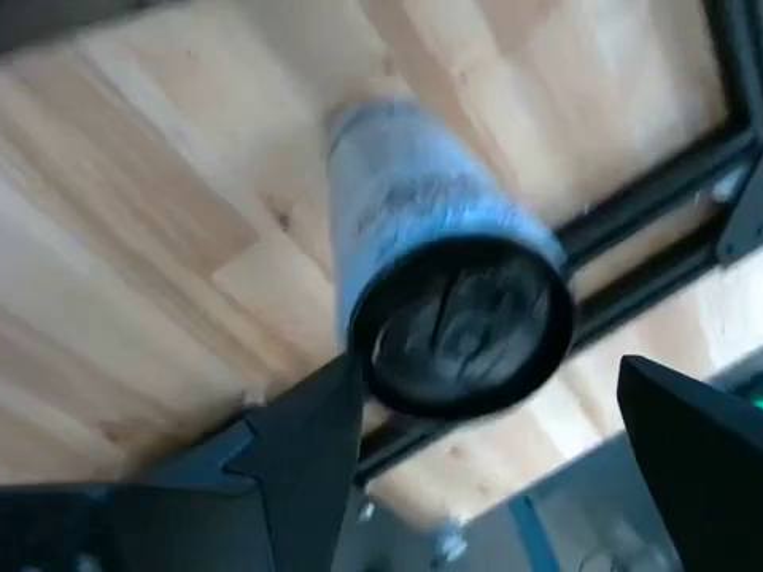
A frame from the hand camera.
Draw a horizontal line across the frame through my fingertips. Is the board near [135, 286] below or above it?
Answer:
Above.
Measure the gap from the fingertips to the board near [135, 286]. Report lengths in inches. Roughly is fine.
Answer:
9 inches.
